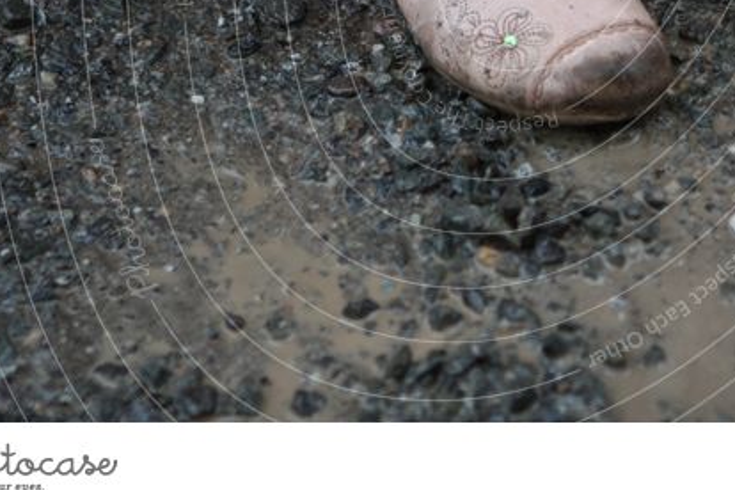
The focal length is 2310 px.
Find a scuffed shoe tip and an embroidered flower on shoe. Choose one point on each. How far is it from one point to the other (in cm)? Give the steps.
Scuffed shoe tip: at (606, 75), depth ≈ 79.9 cm
Embroidered flower on shoe: at (496, 39), depth ≈ 81.3 cm
Difference in the image plane ≈ 4.0 cm
Depth difference = 81.3 - 79.9 = 1.4 cm
Total distance = sqrt(difference in the image plane^2 + depth difference^2) = sqrt(4.0^2 + 1.4^2) = 4.2 cm
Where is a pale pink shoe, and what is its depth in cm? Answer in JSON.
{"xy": [485, 15], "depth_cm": 81.7}
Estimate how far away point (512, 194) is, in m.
0.802
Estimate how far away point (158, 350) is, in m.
0.764
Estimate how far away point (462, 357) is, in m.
0.757
